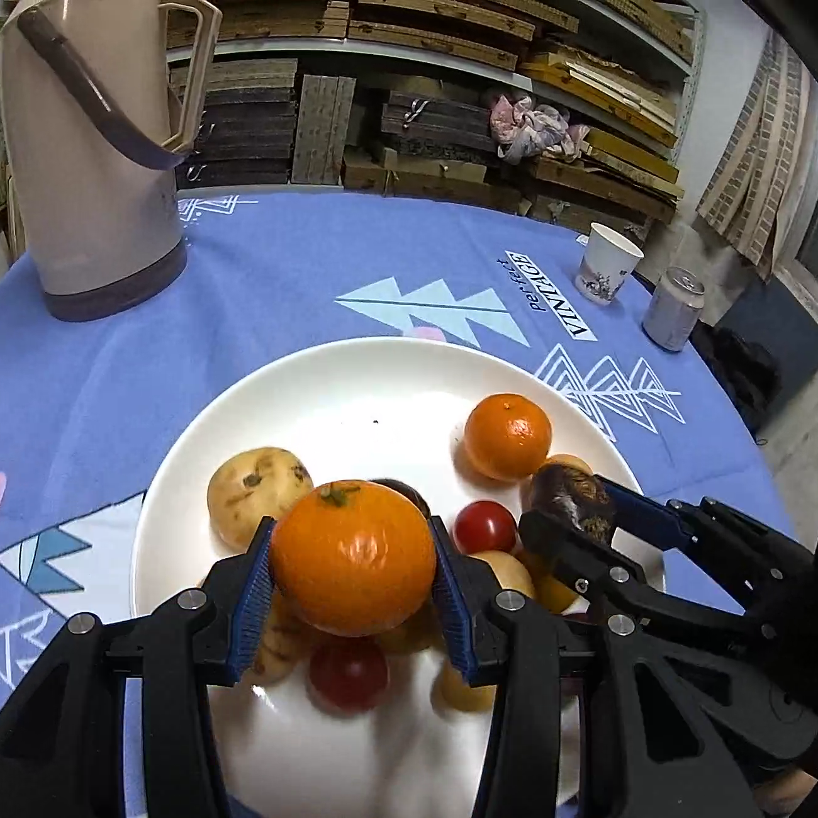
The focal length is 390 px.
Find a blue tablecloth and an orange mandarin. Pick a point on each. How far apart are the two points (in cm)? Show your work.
Blue tablecloth: at (257, 284), depth: about 31.6 cm
Orange mandarin: at (351, 554), depth: about 9.1 cm
Offset in the image plane: about 17.8 cm
Depth offset = 31.6 - 9.1 = 22.5 cm
Distance = sqrt(offset in the image plane^2 + depth offset^2) = sqrt(17.8^2 + 22.5^2) = 28.7 cm
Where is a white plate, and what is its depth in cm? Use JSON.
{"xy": [351, 378], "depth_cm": 22.2}
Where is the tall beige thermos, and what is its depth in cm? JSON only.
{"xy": [93, 158], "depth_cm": 18.0}
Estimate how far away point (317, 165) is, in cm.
104.8
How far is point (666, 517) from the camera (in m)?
0.121
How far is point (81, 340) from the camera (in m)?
0.261
